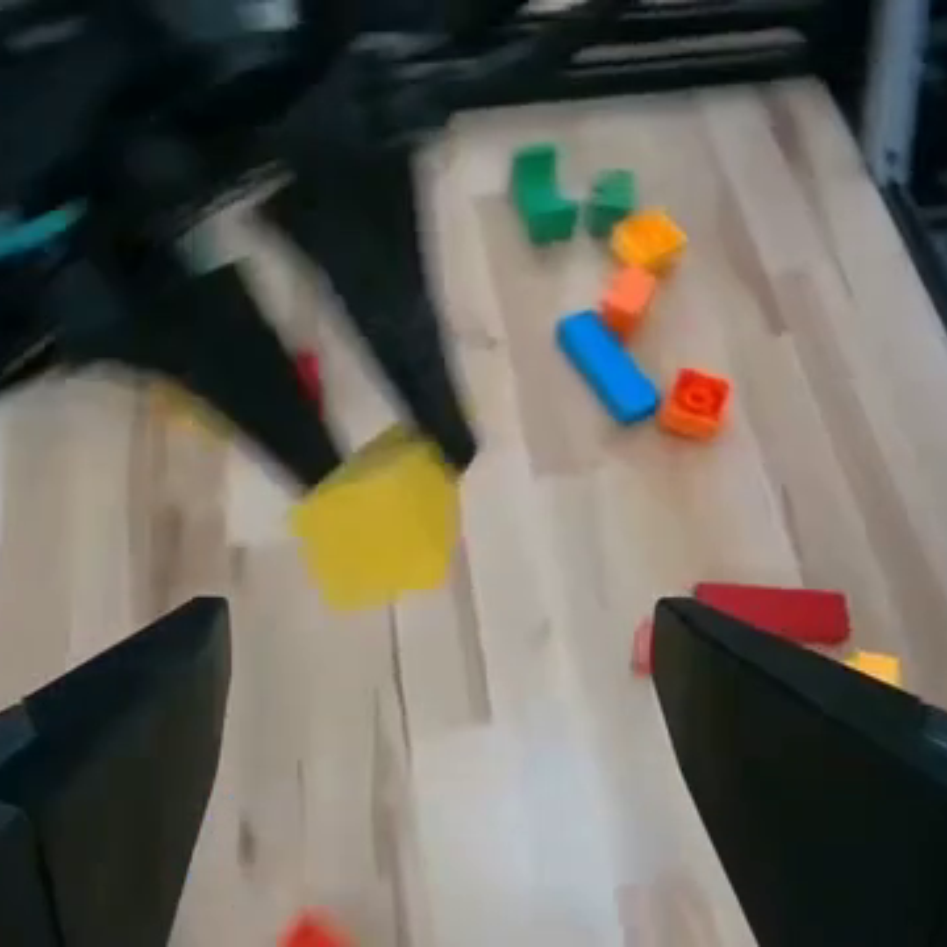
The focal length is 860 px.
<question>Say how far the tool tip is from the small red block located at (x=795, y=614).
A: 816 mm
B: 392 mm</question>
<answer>B</answer>
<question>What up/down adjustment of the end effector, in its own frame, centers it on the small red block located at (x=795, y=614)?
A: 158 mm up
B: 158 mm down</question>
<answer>B</answer>
